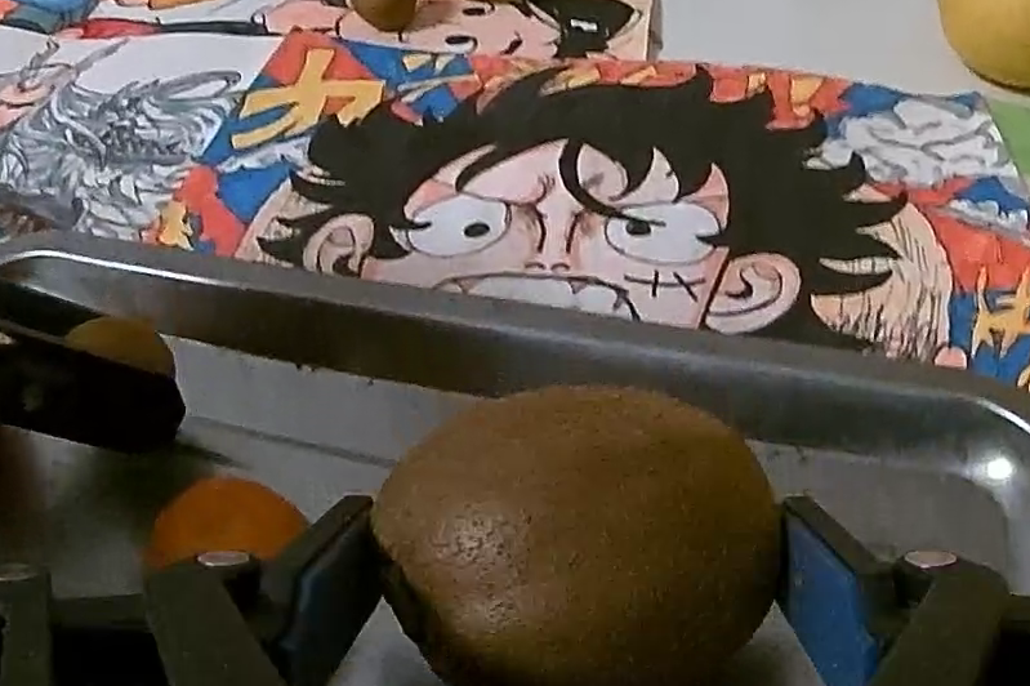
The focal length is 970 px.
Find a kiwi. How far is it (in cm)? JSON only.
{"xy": [575, 553], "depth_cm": 11.7}
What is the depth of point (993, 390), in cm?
19.6
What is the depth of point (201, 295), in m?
0.232
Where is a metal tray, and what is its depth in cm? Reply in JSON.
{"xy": [1020, 454], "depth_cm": 18.9}
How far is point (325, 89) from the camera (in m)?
0.330
